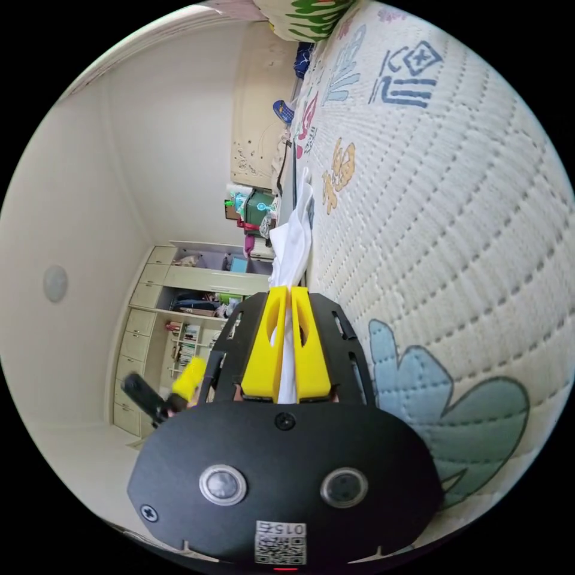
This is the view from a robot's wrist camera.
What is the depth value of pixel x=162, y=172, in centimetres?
~211.8 centimetres
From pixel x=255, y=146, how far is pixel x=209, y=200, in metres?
~1.394 metres
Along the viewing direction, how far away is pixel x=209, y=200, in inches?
~110.9 inches
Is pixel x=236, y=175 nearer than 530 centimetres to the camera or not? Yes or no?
Yes
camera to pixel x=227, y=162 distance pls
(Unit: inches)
~86.5 inches
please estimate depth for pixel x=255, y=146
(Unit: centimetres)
~194.5 centimetres
